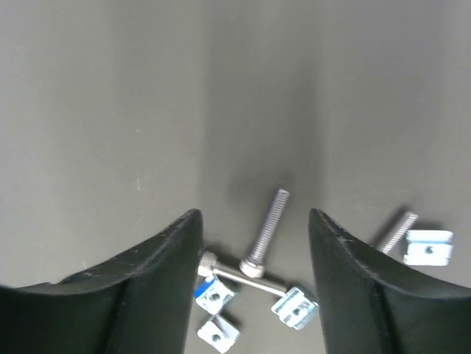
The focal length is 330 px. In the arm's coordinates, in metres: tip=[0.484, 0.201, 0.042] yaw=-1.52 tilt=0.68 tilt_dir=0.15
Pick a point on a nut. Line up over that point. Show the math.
Nut: at (430, 247)
Going straight down, the gripper lands at: (258, 204)
Error right in the image ~ 0.085 m
Error up in the image ~ -0.017 m
Image right, in the arm's axes = (cos(yaw), sin(yaw)) = (cos(-1.52), sin(-1.52)) = (0.051, -0.999)
Image up, in the arm's axes = (-sin(yaw), cos(yaw)) = (0.999, 0.051)
Move = error right * image right + error up * image up = 0.085 * (0.051, -0.999) + (-0.017) * (0.999, 0.051) = (-0.013, -0.086) m
Goal = tip + move = (0.484, 0.201) + (-0.013, -0.086) = (0.471, 0.115) m
Length of the move = sqrt((-0.013)**2 + (-0.086)**2) = 0.087 m
Lined up before the move (within 0.02 m)? 0.087 >= 0.02, so no
